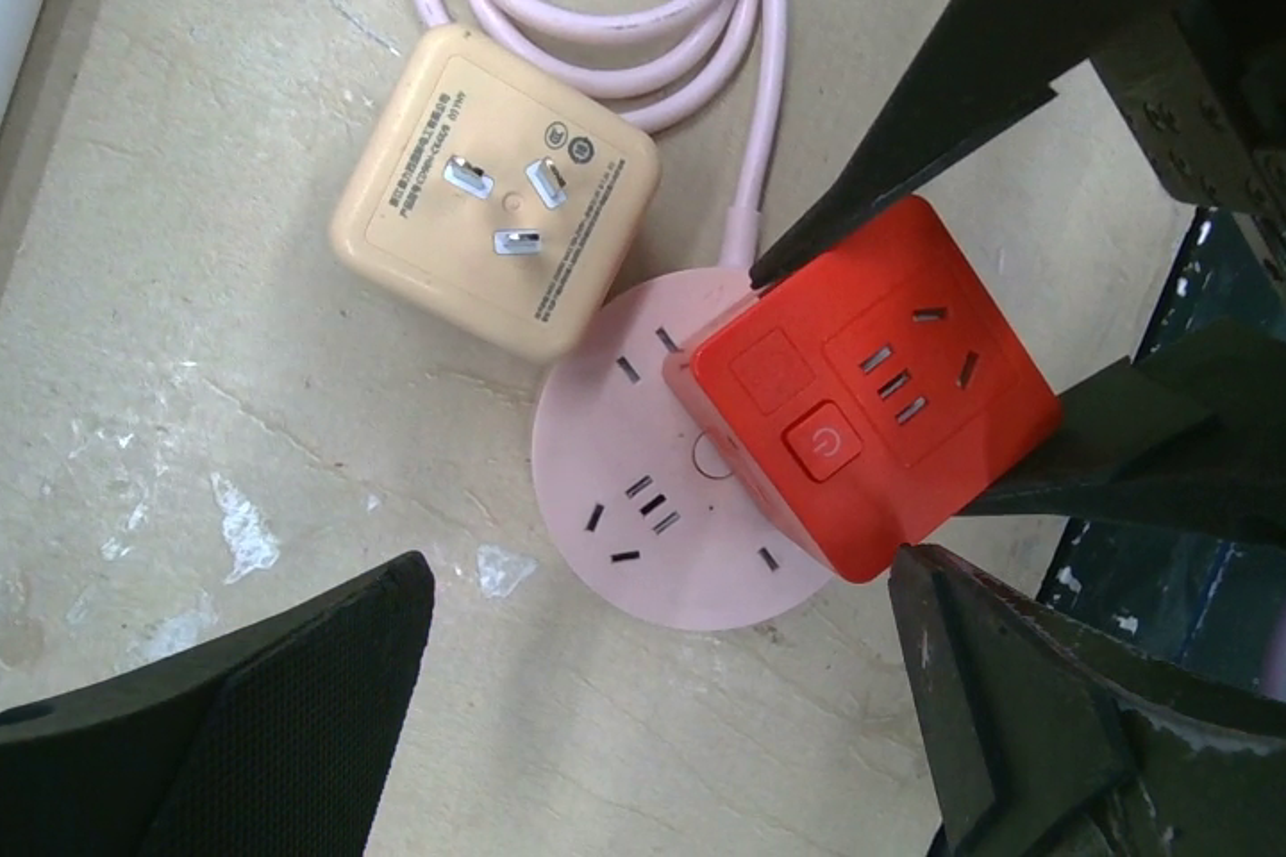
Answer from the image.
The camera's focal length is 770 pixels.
With a horizontal ruler's zero at the left edge of the photo, which has the larger reading, the red square socket adapter at [868, 400] or the round pink socket at [663, 536]?
the red square socket adapter

A vertical line starts at the photo's centre and slides sideways. To reach a side edge without ever crossing the red square socket adapter at [868, 400], which way should it slide, right or left?
left

